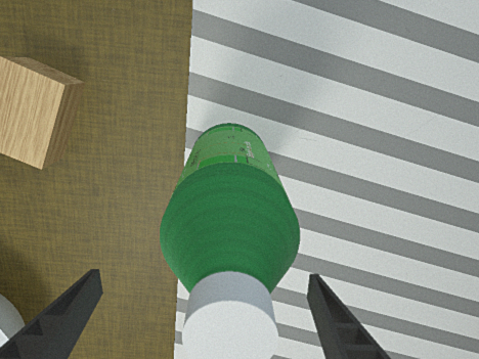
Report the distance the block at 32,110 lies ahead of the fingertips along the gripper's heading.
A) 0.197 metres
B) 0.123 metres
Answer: B
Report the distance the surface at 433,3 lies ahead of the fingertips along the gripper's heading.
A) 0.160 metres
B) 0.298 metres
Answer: A
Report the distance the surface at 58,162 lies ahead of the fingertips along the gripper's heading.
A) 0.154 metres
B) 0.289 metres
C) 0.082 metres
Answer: A
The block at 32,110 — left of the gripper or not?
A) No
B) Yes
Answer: B
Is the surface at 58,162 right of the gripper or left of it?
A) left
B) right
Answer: A
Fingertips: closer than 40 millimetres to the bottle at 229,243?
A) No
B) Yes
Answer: B
